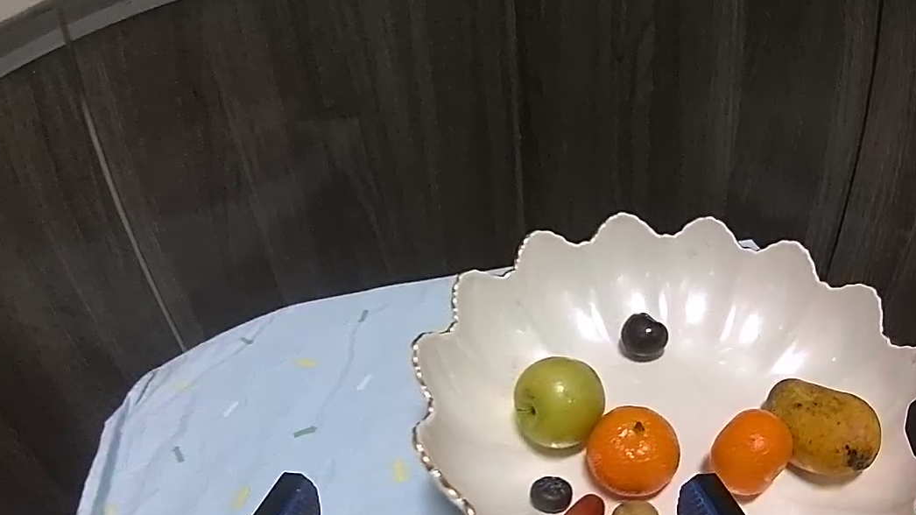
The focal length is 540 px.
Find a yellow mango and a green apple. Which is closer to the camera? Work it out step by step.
Yellow mango: pixel (823, 427), depth ≈ 24.1 cm
Green apple: pixel (560, 402), depth ≈ 26.8 cm
Compare the depths: 24.1 < 26.8
Closer to the camera: yellow mango
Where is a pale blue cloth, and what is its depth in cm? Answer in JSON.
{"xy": [330, 372], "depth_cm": 35.8}
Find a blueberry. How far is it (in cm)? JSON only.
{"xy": [552, 493], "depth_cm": 25.7}
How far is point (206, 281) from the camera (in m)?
0.42
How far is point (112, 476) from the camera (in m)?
0.28
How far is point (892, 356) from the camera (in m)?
0.26
